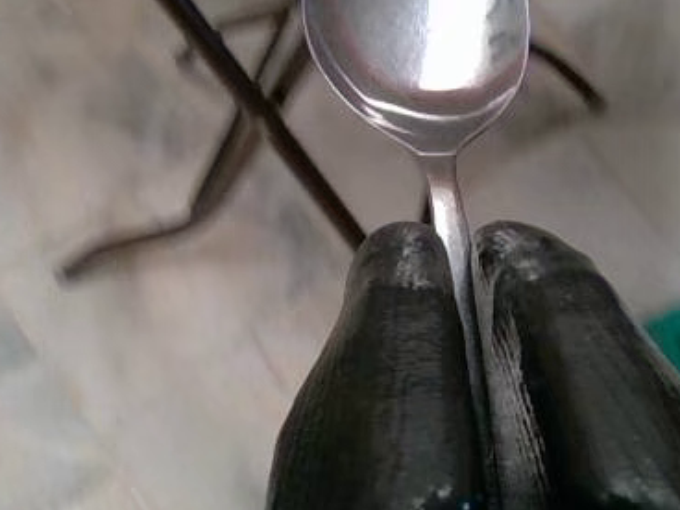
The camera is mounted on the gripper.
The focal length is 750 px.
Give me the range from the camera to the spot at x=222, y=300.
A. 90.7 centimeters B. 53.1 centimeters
A.
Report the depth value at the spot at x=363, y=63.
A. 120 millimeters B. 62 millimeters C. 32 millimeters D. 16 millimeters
A.
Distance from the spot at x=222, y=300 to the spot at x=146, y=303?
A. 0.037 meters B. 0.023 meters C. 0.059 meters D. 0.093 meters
D.
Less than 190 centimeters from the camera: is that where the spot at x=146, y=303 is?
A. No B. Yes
B.
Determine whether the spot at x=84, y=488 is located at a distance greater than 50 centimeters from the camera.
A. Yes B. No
A.
